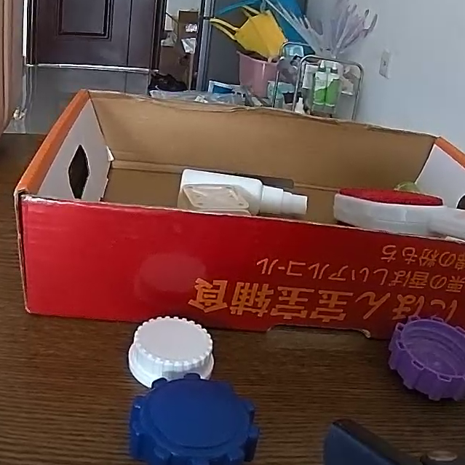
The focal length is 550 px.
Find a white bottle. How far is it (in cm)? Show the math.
Pixel: (262, 198)
Endpoints: (182, 174), (305, 210)
Size in the image = √((305 - 182)² + (210 - 174)²) = 128 px
True size ≈ 9.7 cm
Distance = focal length · true size / size in the image = 550 · 9.7 / 128 = 41.7 cm
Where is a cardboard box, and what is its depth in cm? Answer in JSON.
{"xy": [108, 247], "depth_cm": 26.0}
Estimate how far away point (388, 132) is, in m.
0.441
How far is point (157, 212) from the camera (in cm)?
24.8
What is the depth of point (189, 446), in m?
0.202
